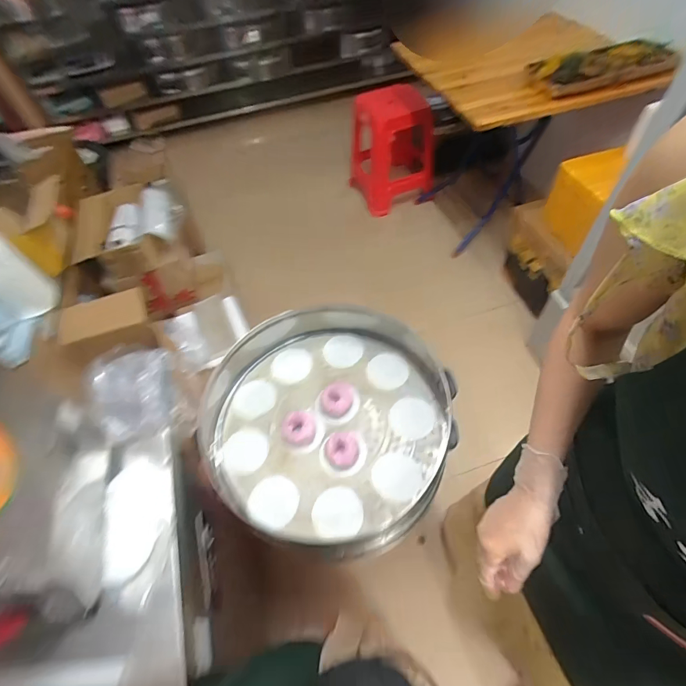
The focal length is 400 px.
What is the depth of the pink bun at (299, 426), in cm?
85.6
